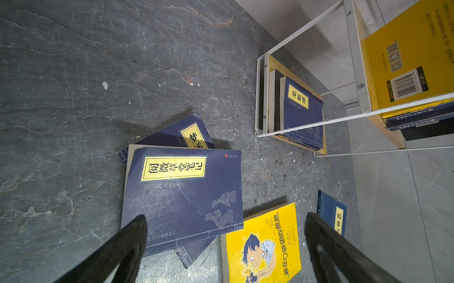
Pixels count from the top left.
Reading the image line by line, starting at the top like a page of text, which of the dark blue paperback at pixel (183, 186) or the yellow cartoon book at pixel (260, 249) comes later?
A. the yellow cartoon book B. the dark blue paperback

A.

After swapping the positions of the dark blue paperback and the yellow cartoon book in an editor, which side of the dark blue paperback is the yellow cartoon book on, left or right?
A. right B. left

B.

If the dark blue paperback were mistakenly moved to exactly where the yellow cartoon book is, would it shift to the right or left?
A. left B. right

B.

